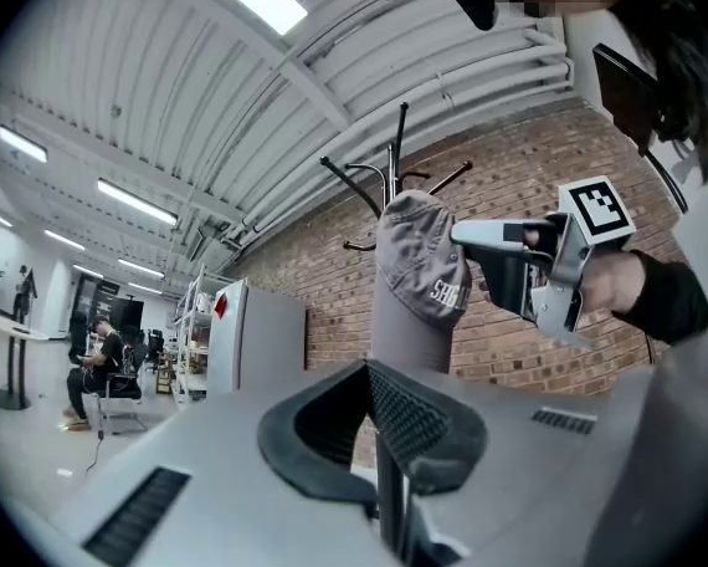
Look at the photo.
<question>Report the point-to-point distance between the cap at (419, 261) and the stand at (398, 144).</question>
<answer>17 in</answer>
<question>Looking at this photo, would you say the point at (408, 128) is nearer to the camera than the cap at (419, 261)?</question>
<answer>no</answer>
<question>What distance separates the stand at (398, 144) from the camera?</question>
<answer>17 in</answer>
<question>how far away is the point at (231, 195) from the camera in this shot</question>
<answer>85 in</answer>
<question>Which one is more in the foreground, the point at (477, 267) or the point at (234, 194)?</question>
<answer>the point at (477, 267)</answer>
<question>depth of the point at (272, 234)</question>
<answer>95 in</answer>
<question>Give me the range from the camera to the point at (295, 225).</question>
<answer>83 in</answer>
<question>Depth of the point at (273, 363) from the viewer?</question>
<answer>45 in</answer>
